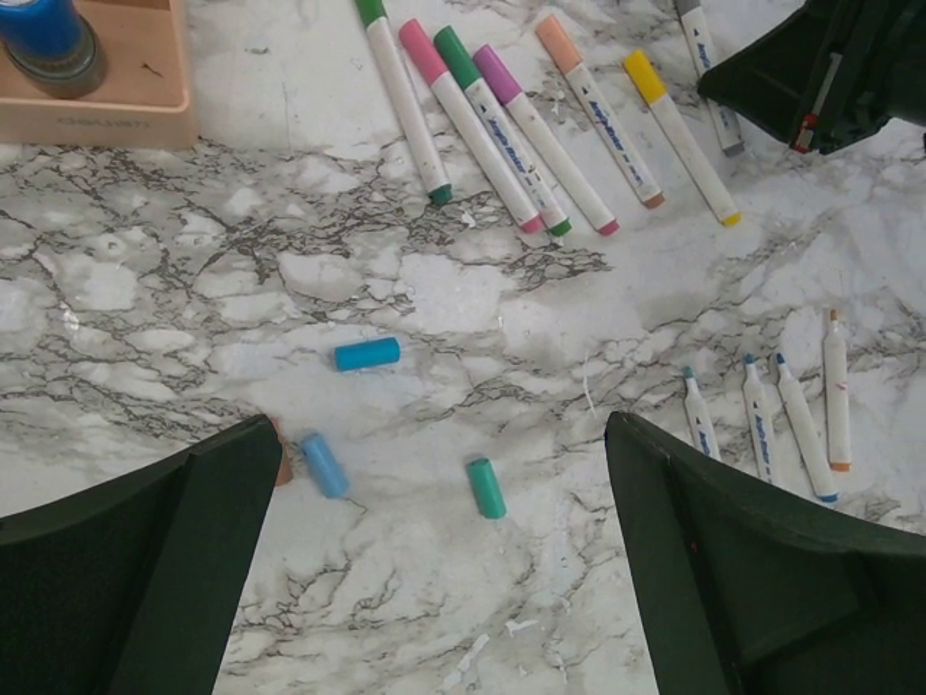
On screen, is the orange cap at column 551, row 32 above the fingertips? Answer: yes
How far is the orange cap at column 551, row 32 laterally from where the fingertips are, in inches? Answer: 2.2 inches to the right
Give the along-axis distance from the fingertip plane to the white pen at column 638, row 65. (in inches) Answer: ~10.3 inches
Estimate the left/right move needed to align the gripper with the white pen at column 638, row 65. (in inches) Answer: 4.3 inches to the right
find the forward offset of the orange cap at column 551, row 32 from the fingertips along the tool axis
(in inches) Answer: ~10.0 inches
